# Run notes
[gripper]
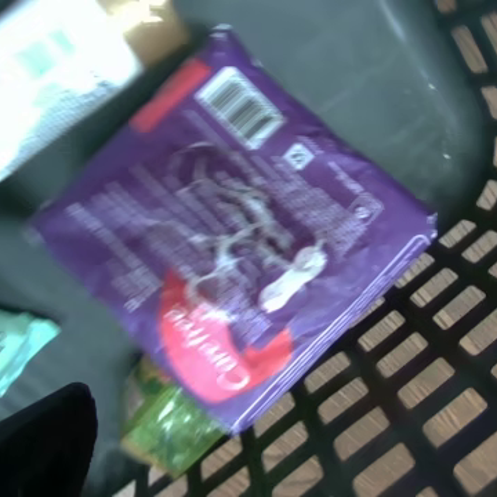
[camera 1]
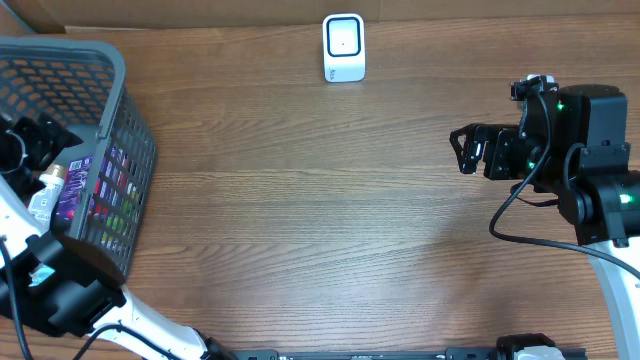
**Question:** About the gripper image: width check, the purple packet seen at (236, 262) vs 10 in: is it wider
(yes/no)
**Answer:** no

